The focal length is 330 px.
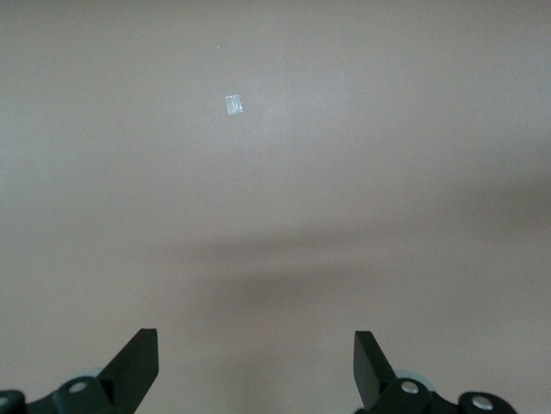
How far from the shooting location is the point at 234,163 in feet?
1.835

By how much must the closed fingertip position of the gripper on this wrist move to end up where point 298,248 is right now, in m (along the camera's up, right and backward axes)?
(-0.004, 0.045, -0.419)

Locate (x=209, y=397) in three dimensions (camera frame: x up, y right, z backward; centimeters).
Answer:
(-35.7, -13.1, -63.5)

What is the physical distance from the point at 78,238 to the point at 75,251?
2.5cm

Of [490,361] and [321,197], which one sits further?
[490,361]

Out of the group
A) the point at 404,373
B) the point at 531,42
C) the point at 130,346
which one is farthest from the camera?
the point at 404,373

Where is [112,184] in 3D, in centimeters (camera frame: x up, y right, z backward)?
(4.5, -28.3, -56.8)

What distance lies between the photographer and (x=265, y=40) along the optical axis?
1.723 feet

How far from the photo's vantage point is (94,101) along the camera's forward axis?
544mm

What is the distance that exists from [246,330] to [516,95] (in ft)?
1.987

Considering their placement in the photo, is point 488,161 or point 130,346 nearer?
point 130,346

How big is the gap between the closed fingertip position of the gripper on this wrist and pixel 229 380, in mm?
538

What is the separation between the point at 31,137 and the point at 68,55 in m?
0.150

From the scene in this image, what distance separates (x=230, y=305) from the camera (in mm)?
602

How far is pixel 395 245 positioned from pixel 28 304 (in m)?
0.671

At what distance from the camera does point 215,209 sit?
0.573 meters

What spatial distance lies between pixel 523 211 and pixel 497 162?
10.0 cm

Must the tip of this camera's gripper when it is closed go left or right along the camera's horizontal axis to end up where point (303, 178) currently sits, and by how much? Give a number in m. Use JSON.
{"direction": "right", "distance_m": 0.053}

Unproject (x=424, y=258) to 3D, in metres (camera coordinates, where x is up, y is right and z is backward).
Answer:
(-0.083, 0.256, -0.584)

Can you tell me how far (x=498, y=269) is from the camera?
586 millimetres

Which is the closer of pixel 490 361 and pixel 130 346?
pixel 130 346

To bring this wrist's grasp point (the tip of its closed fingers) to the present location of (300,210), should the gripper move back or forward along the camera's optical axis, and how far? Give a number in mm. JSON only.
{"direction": "forward", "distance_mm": 408}

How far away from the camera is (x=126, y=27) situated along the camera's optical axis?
1.718ft

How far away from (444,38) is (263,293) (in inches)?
20.28

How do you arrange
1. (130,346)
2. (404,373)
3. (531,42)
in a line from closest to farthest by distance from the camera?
(130,346) → (531,42) → (404,373)

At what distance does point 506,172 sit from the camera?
557mm

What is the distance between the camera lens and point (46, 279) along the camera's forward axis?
1.962ft
